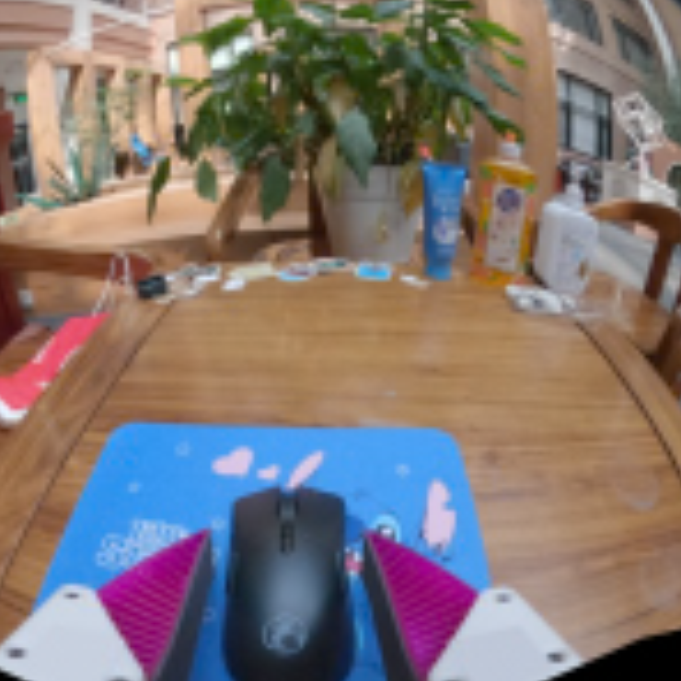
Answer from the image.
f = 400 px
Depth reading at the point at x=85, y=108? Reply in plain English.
The camera is 4.372 meters from the point at x=85, y=108.
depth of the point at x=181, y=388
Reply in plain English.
That's 0.328 meters.
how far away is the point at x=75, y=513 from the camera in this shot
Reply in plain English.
The camera is 0.204 meters from the point at x=75, y=513.
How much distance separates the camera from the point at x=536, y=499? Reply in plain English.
0.235 meters or so.
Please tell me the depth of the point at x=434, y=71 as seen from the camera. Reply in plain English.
It's about 0.690 meters away.
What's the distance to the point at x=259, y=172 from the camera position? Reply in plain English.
1.042 meters from the camera.
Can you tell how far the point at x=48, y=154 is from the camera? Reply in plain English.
Depth: 3.743 meters.
